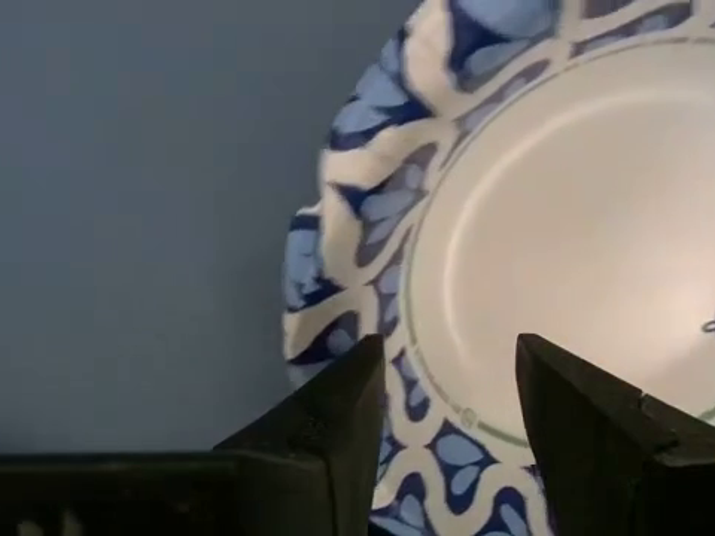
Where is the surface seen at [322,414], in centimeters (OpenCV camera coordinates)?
(-0.5, 2.1, 6.9)

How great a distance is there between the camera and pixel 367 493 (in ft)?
0.272

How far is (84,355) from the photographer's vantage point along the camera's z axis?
192 millimetres

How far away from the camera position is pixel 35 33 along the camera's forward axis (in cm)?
13.7

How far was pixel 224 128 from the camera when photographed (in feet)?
0.475

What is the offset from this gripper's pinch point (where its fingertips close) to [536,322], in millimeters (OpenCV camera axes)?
(38, -2, 46)

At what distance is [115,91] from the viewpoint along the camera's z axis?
5.62 inches

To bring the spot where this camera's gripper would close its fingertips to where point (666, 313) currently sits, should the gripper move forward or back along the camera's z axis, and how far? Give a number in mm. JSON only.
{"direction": "forward", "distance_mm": 41}

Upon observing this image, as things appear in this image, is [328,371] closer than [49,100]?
Yes

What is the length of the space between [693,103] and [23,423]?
269 millimetres

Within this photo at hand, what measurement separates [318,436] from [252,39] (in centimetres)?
11.0

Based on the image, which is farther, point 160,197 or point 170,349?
point 170,349

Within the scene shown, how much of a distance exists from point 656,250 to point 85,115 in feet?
0.578

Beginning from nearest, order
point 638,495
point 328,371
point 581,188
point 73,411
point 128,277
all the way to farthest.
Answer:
point 638,495
point 328,371
point 581,188
point 128,277
point 73,411

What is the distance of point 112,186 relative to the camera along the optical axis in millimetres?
157

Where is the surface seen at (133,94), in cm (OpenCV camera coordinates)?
(-6.2, -4.9, 14.2)

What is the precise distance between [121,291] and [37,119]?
0.059m

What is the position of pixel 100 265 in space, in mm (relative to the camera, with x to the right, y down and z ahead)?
(-86, -1, 172)

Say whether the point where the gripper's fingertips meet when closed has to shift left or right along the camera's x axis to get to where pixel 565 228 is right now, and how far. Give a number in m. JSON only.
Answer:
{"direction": "right", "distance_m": 0.043}

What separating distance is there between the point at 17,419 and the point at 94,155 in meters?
0.127

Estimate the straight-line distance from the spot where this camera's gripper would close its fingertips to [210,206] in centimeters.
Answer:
9.3

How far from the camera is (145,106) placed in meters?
0.144

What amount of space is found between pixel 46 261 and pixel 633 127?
19.1 cm

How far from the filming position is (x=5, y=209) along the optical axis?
0.163m

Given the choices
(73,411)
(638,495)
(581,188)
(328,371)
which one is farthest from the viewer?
(73,411)

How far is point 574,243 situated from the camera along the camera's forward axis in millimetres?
146
